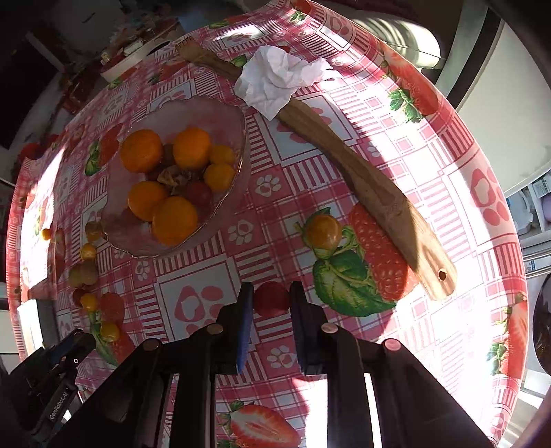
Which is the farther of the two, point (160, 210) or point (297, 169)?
point (297, 169)

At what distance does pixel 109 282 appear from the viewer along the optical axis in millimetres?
168

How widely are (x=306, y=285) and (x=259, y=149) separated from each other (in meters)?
0.115

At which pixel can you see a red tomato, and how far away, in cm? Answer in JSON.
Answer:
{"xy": [271, 298], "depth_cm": 11.2}

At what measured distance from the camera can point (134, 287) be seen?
160mm

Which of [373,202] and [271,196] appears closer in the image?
[373,202]

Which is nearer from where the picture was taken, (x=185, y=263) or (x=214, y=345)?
(x=214, y=345)

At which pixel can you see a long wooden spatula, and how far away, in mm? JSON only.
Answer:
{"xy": [372, 193], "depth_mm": 134}

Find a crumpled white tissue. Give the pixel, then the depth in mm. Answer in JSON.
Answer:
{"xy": [279, 81], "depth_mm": 152}

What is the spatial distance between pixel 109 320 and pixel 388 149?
307mm

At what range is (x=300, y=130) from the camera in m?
0.156

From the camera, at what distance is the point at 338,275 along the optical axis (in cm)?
13.5

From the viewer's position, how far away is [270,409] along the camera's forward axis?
0.120 meters

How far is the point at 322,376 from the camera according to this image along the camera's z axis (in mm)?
121

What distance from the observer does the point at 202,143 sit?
0.474ft

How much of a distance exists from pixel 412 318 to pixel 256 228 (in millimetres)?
133

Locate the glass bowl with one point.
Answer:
(227, 114)

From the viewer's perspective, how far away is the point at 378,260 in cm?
13.2

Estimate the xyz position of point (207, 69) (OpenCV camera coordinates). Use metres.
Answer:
(-0.084, -0.223, 0.213)

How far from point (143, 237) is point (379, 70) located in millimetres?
265

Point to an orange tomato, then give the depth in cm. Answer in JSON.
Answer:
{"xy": [323, 231], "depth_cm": 12.8}

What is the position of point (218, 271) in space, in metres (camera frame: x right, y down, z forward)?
(-0.037, 0.026, 0.150)
